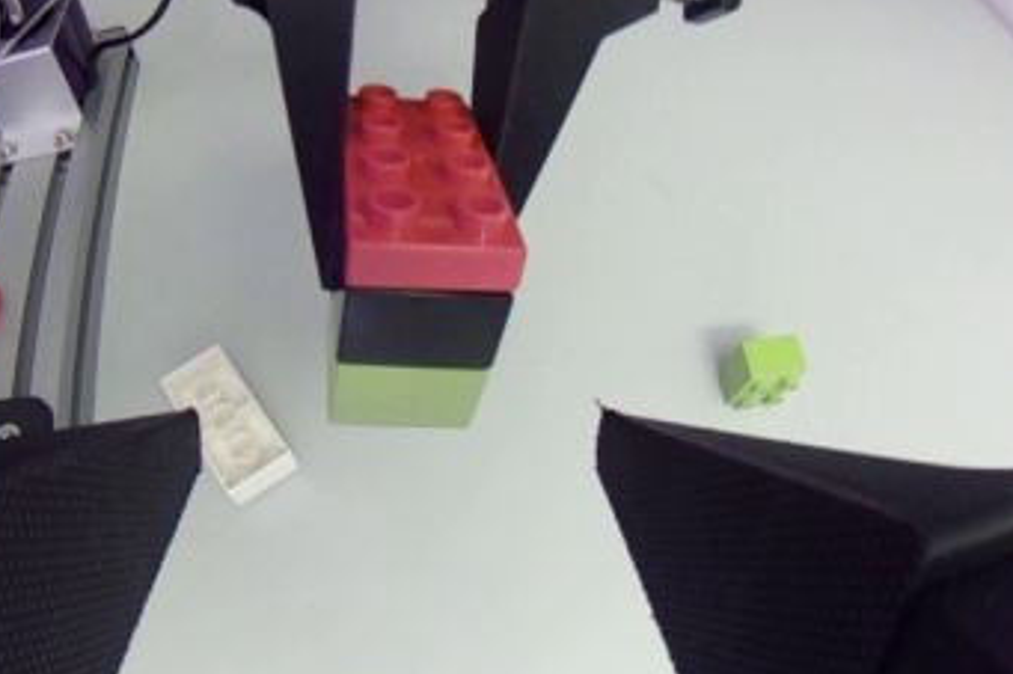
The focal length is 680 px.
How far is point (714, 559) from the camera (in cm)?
7.1
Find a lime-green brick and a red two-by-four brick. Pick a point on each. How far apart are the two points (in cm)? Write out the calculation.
Lime-green brick: at (411, 384), depth ~ 13.3 cm
Red two-by-four brick: at (435, 194), depth ~ 12.8 cm
Offset in the image plane ~ 3.7 cm
Depth offset = 13.3 - 12.8 = 0.5 cm
Straight-line distance = sqrt(offset in the image plane**2 + depth offset**2) = sqrt(3.7**2 + 0.5**2) = 3.7 cm
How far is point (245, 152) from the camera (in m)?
0.39
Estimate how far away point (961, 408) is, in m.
0.27
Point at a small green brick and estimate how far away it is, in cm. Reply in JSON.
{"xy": [764, 372], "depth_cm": 26.5}
